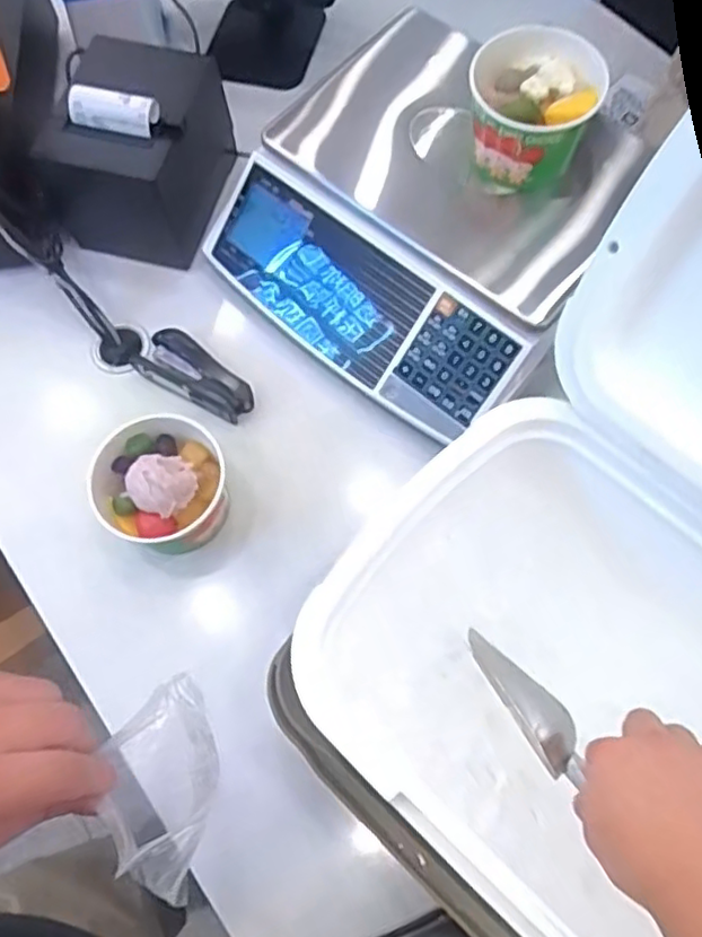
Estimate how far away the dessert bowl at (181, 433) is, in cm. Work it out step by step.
Edges: (87, 482), (226, 482)
True span ≈ 11.8 cm
Span in pixels = 226 − 87 = 139 px
Focal length ≈ 720 px
Depth = focal length × true span / span in pixels = 720 × 11.8 / 139 = 61.1 cm
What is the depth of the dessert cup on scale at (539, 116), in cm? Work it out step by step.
Edges: (536, 24), (536, 188)
True span ≈ 13.4 cm
Span in pixels = 188 − 24 = 164 px
Depth = focal length × true span / span in pixels = 720 × 13.4 / 164 = 58.8 cm
